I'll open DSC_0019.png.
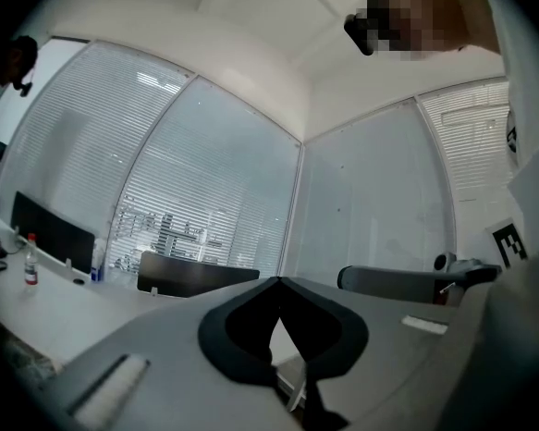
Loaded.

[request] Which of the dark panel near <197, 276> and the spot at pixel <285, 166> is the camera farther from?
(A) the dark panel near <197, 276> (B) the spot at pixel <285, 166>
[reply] (B) the spot at pixel <285, 166>
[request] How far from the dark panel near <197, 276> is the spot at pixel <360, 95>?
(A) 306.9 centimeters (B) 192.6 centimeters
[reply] (B) 192.6 centimeters
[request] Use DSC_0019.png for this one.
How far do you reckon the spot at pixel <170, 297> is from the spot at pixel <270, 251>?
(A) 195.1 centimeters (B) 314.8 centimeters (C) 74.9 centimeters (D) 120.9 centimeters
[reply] (C) 74.9 centimeters
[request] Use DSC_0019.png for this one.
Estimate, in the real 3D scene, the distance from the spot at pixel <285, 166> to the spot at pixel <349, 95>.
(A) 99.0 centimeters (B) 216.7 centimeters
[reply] (A) 99.0 centimeters
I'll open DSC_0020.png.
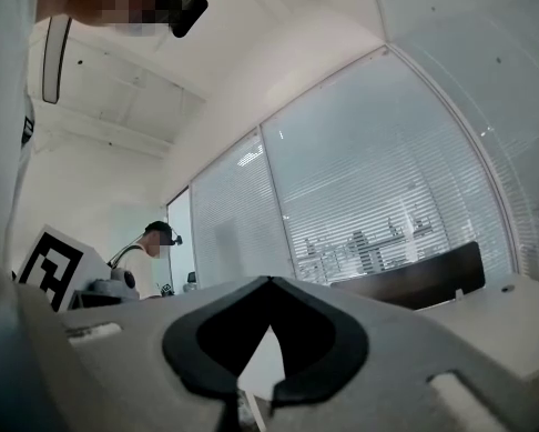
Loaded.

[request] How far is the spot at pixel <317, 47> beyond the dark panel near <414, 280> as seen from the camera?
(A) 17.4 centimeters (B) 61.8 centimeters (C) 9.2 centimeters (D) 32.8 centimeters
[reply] (D) 32.8 centimeters
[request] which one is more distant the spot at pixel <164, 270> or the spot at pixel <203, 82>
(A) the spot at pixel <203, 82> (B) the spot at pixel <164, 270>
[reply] (B) the spot at pixel <164, 270>
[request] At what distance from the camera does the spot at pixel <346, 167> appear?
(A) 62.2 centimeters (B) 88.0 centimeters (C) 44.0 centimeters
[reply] (B) 88.0 centimeters
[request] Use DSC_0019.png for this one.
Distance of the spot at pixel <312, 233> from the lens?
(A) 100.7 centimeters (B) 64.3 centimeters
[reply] (A) 100.7 centimeters
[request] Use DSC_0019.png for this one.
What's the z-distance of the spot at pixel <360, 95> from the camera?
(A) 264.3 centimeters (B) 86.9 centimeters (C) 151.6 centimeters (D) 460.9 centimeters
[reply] (B) 86.9 centimeters
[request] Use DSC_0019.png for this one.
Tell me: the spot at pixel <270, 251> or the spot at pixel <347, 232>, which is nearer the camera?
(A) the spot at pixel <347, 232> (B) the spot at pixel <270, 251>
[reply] (A) the spot at pixel <347, 232>
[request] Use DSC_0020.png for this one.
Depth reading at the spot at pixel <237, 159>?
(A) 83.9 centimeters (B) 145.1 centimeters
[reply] (B) 145.1 centimeters
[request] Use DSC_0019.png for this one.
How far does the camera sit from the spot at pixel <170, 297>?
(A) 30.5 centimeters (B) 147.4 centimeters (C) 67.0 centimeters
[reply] (C) 67.0 centimeters
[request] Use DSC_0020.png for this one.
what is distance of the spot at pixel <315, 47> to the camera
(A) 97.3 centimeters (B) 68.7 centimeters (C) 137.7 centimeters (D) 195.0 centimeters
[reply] (A) 97.3 centimeters
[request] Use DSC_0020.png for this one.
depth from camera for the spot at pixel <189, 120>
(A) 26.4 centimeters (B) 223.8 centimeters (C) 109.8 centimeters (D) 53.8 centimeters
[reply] (B) 223.8 centimeters
